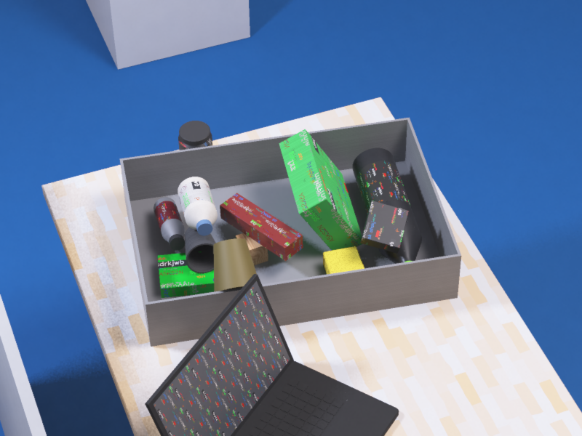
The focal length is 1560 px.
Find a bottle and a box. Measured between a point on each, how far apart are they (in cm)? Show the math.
Bottle: pixel (197, 205), depth ≈ 301.7 cm
Box: pixel (261, 227), depth ≈ 305.1 cm
Offset across the image ≈ 13.0 cm
Depth offset = 305.1 - 301.7 = 3.4 cm
Straight-line distance = √(offset across the image² + depth offset²) = √(13.0² + 3.4²) = 13.4 cm
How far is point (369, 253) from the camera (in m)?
3.12
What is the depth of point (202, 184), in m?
3.07
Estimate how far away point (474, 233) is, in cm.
402.2
